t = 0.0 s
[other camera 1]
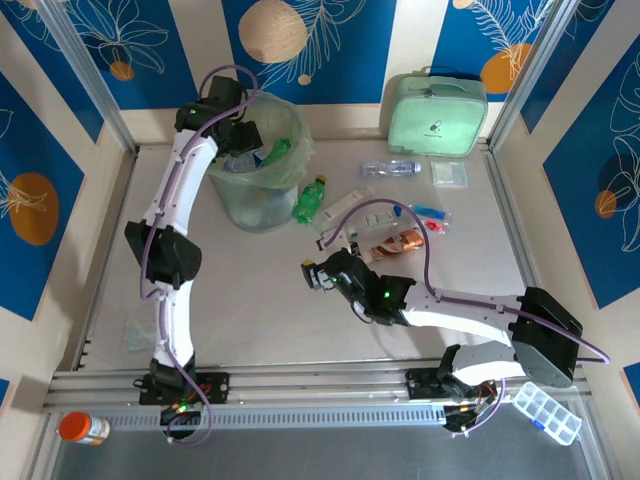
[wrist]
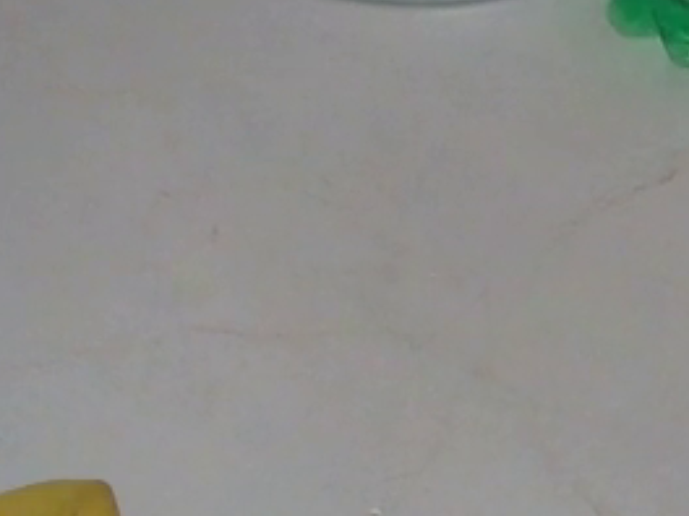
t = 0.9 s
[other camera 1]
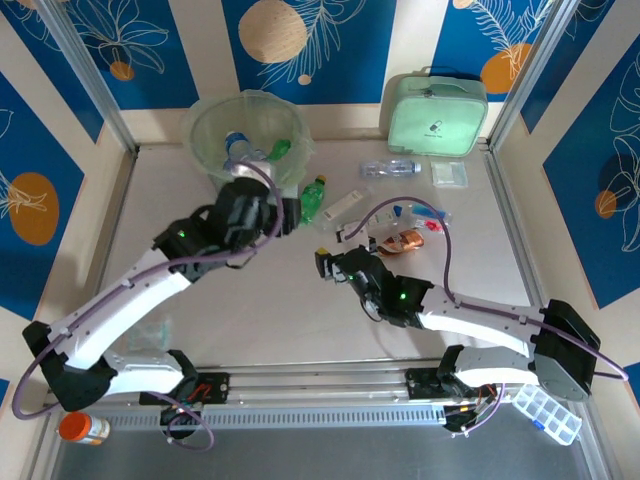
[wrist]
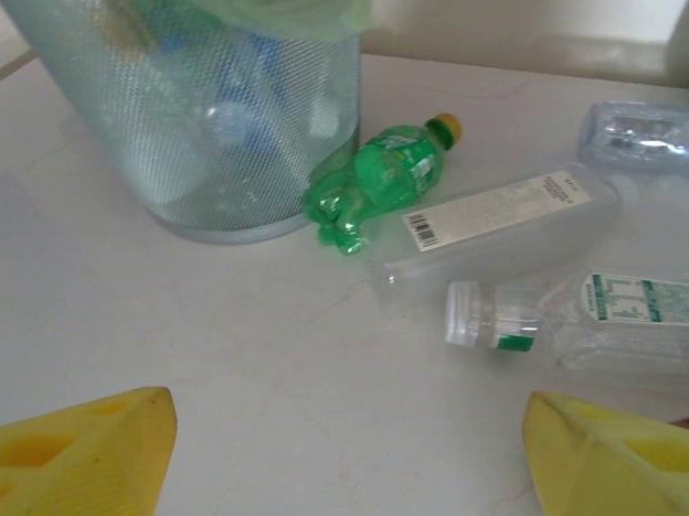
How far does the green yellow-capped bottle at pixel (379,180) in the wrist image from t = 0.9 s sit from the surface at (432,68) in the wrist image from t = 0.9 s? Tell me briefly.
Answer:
Looks like 266 millimetres.
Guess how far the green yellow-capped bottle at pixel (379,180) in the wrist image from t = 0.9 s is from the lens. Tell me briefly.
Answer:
About 319 millimetres.
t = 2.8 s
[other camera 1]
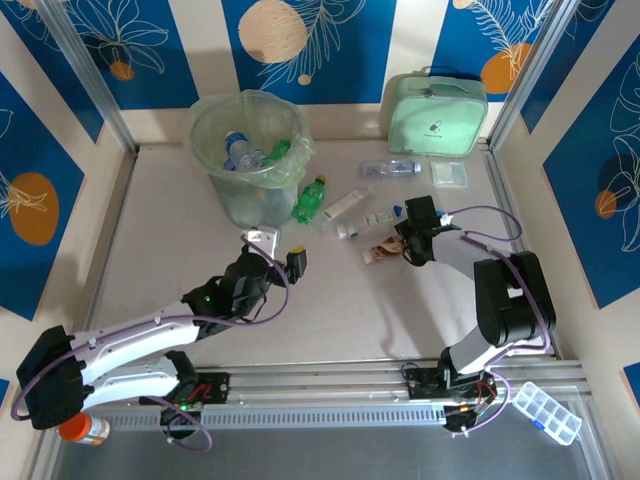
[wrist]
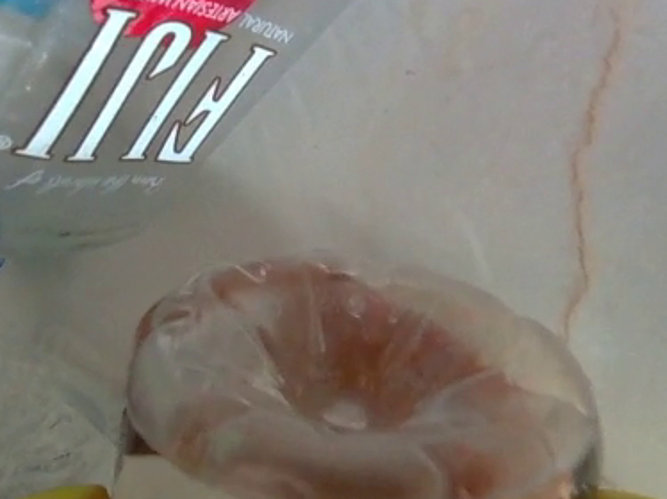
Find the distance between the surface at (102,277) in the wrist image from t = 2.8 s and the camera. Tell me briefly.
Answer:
About 147 millimetres from the camera.
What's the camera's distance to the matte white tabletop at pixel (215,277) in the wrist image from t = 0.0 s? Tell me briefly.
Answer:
Roughly 289 millimetres.
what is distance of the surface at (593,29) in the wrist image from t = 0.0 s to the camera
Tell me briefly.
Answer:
About 310 millimetres.
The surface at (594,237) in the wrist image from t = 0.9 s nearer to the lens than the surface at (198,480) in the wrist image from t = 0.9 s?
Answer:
No
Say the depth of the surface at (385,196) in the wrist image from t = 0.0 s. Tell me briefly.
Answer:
Roughly 292 millimetres from the viewpoint.
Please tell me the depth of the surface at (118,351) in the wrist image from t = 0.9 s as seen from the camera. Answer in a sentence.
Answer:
The camera is 304 millimetres from the surface at (118,351) in the wrist image from t = 0.9 s.
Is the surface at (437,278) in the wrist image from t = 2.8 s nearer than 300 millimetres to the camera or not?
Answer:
Yes
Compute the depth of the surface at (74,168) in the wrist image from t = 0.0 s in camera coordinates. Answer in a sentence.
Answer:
It's 314 millimetres away.
